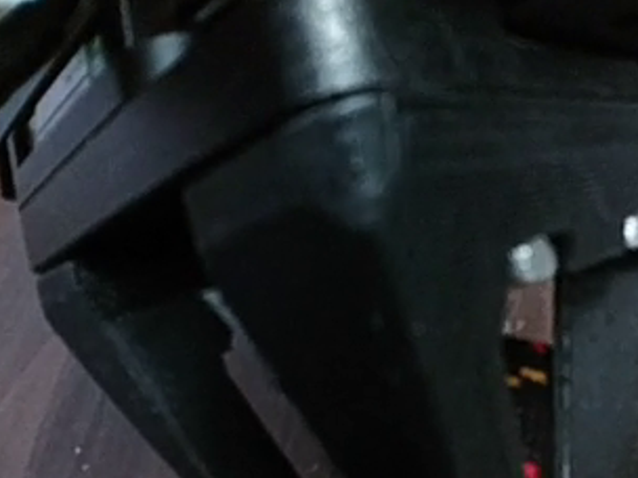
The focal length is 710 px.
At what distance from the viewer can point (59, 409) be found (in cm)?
19.4

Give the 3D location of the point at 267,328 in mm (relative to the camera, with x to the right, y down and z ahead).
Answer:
(-4, 7, 54)

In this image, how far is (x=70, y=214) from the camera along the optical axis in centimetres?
7.5

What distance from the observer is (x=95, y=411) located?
18.8 centimetres

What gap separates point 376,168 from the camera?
4.3cm

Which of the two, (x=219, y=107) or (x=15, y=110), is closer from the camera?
(x=219, y=107)

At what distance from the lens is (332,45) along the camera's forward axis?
4.4 cm

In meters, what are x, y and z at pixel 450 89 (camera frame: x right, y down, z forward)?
(0.009, -0.010, 0.047)

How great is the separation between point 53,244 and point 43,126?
0.051ft

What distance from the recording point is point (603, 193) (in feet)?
0.202

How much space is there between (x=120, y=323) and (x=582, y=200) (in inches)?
2.10

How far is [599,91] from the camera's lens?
0.202 feet

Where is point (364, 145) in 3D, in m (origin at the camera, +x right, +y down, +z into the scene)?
(0.003, -0.006, 0.043)

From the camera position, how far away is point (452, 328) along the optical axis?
0.159ft

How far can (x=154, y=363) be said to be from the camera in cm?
8.2

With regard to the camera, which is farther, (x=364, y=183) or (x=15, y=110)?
(x=15, y=110)

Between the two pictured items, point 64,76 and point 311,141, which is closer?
point 311,141

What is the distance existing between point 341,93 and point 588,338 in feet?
0.159

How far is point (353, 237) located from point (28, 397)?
0.192m
